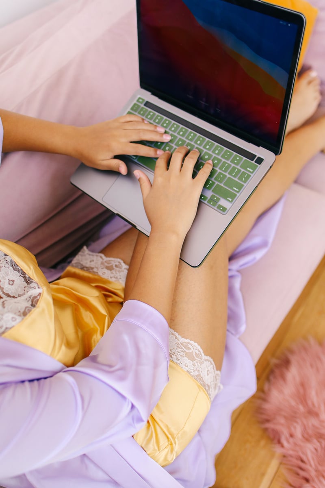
Seen from the camera, which is farther off, the point at [313, 33] or the laptop keyboard? The point at [313, 33]
whats closer to the camera the point at [305, 73] or the point at [183, 364] The point at [183, 364]
Camera-to-point at [88, 371] range? 71.4 cm
Q: distance between the laptop keyboard seen at [209, 149] and the point at [88, 371]? 45.0 cm
Can you measure the point at [313, 33] to the point at [183, 364]? 86.3 cm
